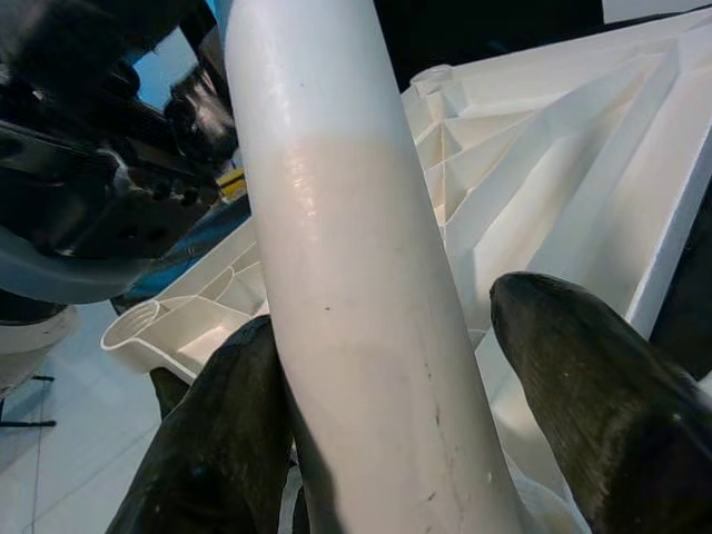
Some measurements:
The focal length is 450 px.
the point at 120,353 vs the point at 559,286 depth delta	19.3 cm
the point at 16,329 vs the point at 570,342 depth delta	7.3 cm
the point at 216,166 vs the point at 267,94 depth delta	4.8 cm
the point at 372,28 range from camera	8.7 cm
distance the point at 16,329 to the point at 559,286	15.8 cm
